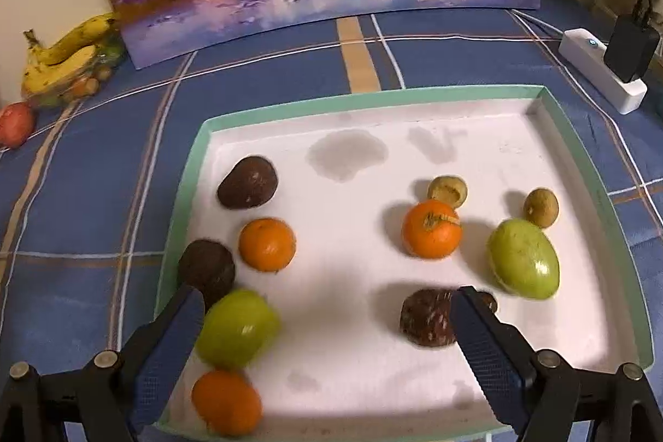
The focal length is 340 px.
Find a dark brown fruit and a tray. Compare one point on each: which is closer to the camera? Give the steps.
Dark brown fruit: pixel (251, 184), depth ≈ 22.3 cm
Tray: pixel (339, 381), depth ≈ 16.7 cm
Compare the depths: 16.7 < 22.3
Closer: tray
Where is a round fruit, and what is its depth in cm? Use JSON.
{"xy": [227, 401], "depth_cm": 14.1}
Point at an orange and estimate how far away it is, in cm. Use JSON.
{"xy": [430, 228], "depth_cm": 17.7}
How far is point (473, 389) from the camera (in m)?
0.15
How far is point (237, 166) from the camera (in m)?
0.23
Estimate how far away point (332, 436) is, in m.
0.15
